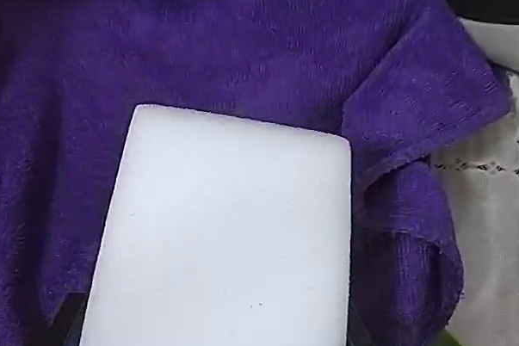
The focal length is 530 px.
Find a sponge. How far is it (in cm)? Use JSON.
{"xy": [215, 310], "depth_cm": 9.8}
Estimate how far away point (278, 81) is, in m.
0.174
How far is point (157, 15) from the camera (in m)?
0.200
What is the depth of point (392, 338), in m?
0.115
